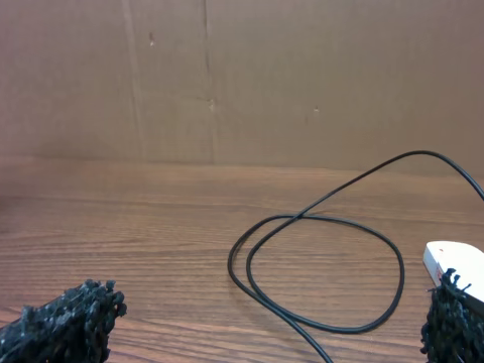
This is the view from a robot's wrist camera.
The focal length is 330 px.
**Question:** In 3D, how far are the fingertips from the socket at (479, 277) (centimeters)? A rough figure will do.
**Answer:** 27 cm

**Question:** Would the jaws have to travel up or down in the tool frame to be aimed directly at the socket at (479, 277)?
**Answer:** down

